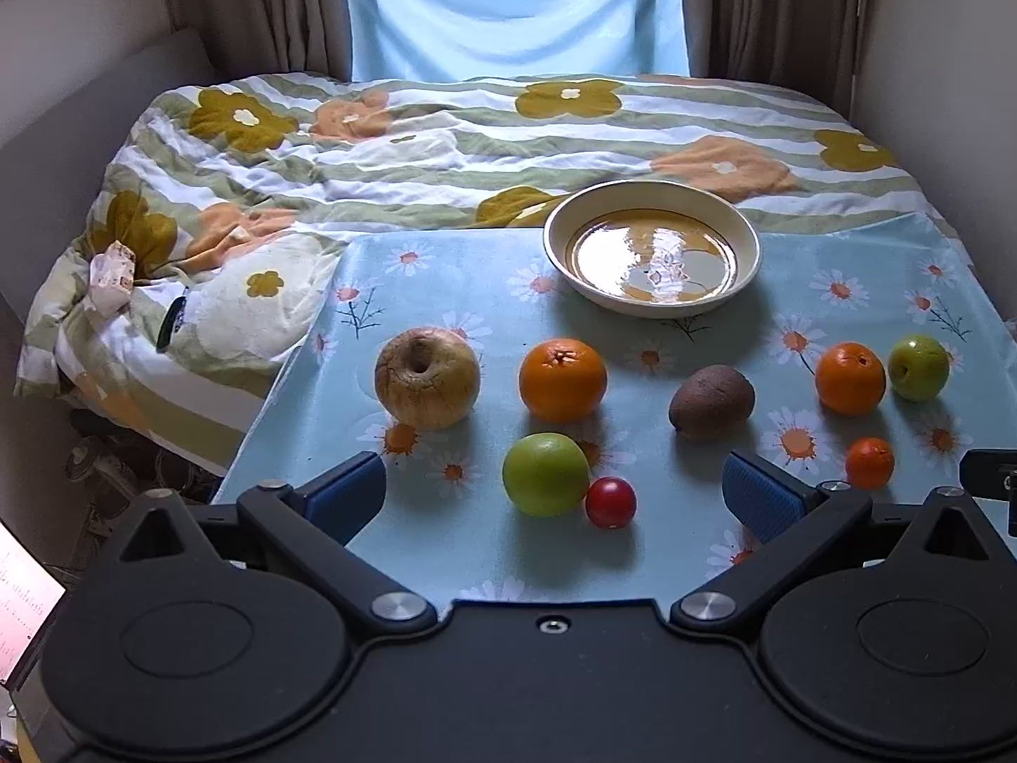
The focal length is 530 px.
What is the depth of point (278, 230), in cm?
91.6
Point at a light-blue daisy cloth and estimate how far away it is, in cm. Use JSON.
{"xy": [878, 279], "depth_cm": 46.0}
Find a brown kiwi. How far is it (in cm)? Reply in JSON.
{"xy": [711, 400], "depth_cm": 33.2}
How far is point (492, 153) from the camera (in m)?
1.061
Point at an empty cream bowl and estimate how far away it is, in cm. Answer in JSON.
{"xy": [652, 247], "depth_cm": 49.3}
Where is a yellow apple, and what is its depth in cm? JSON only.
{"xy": [427, 379], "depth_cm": 33.0}
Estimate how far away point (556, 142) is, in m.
1.064
